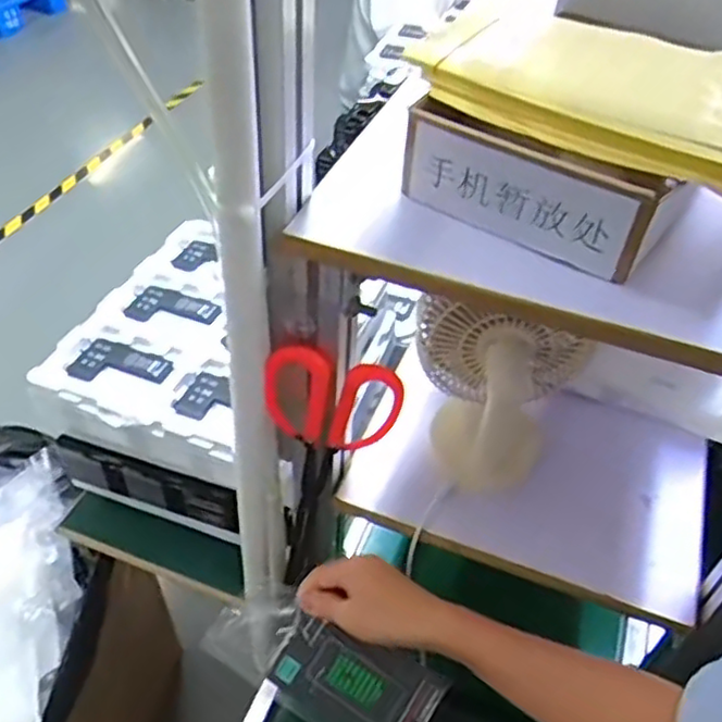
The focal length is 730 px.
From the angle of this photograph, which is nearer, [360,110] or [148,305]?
[148,305]

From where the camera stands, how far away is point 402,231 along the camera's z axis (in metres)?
0.510

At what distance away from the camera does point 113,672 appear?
128.6 cm

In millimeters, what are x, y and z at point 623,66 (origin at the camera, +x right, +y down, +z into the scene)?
(181, -202, 502)

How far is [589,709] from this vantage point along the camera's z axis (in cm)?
49.7

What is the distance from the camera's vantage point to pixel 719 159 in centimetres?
40.7

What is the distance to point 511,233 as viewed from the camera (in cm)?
45.1

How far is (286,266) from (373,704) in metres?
0.376

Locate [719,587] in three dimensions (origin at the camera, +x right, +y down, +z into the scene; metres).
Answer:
(0.272, 0.172, 0.554)

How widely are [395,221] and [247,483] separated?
248mm

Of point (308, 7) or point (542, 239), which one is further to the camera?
point (542, 239)

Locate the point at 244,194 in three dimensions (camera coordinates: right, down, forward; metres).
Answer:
(-0.065, -0.092, 0.403)

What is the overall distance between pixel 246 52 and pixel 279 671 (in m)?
0.490

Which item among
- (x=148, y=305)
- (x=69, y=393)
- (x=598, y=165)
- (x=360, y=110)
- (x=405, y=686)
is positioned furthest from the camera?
(x=360, y=110)

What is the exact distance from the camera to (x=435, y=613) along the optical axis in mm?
558

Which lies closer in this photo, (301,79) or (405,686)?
(301,79)

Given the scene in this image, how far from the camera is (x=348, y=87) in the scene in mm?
2006

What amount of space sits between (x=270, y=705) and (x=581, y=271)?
44.5 cm

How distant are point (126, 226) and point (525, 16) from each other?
6.125 feet

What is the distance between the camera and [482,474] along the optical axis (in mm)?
632

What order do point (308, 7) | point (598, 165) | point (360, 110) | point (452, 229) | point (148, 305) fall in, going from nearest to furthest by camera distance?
point (308, 7) → point (598, 165) → point (452, 229) → point (148, 305) → point (360, 110)

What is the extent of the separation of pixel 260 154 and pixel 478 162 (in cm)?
13.0

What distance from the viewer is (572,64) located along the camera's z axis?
56.2 cm
